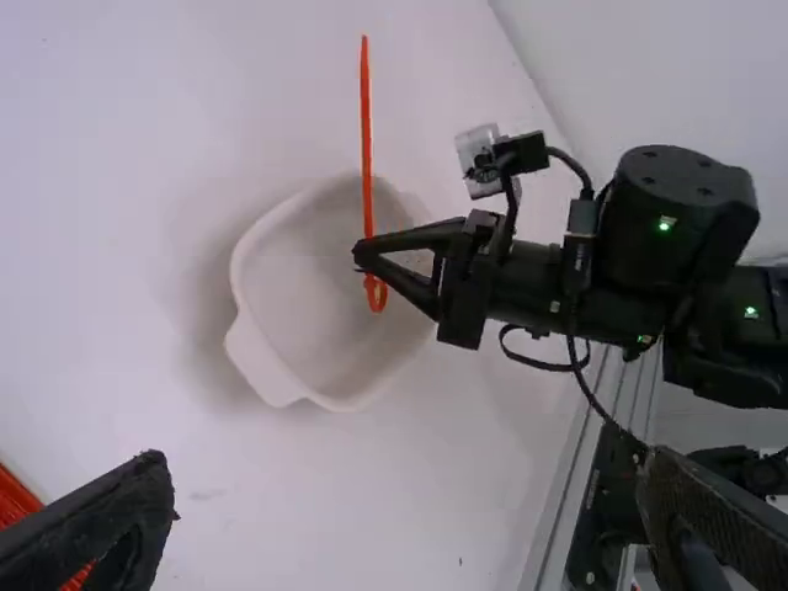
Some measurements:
how much do we shift the wrist sideways to center the fingers on the shallow white dish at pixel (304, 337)
(in inches)
=> left by 2.9 inches
How much further along its pointing direction must the tool tip go to reach the level of the shallow white dish (inches)?
=> roughly 9.4 inches
